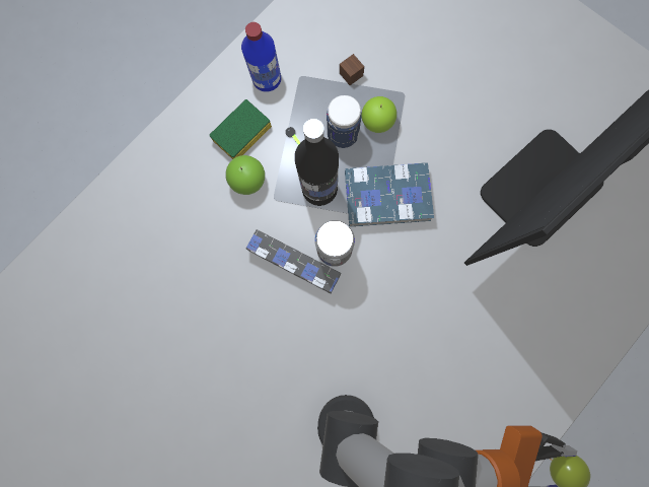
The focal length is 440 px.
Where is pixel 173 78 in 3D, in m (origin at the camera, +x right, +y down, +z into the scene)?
(-0.572, -0.626, 1.672)

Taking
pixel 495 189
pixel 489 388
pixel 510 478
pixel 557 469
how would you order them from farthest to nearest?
pixel 495 189 → pixel 489 388 → pixel 557 469 → pixel 510 478

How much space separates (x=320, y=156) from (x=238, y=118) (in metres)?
0.314

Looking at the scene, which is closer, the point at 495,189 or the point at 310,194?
the point at 310,194

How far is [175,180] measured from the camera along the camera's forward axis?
944 millimetres

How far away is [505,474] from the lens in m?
0.638

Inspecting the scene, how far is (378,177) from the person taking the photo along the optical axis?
2.967ft

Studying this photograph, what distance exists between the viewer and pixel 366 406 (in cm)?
83.1

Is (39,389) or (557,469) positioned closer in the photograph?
(557,469)

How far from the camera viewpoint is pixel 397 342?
34.64 inches

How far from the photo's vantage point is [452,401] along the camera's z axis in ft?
2.820

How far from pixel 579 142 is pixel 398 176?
0.404 meters

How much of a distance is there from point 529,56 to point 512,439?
0.795 metres

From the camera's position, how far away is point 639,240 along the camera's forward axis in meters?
0.904

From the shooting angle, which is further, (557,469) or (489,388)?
(489,388)

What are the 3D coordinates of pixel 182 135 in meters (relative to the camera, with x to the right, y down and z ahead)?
(-0.311, -0.236, 0.961)

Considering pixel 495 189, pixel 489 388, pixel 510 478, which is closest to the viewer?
pixel 510 478

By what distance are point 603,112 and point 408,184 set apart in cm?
46.5

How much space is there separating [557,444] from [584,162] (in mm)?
456

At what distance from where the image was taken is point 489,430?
849mm

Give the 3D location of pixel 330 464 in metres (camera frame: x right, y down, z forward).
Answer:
(0.009, 0.338, 0.673)

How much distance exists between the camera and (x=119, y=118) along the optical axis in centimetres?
165.0

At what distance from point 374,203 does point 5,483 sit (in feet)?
2.962
